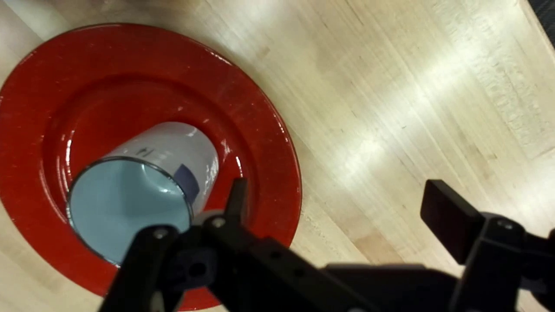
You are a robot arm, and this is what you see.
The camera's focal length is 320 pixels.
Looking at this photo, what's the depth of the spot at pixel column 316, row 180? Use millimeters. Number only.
277
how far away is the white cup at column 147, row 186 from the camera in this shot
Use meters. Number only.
0.269
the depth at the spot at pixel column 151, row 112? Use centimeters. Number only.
25.9
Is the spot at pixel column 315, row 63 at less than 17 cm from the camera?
No.
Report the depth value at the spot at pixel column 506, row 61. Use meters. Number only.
0.233
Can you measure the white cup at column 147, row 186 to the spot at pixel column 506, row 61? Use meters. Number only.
0.295
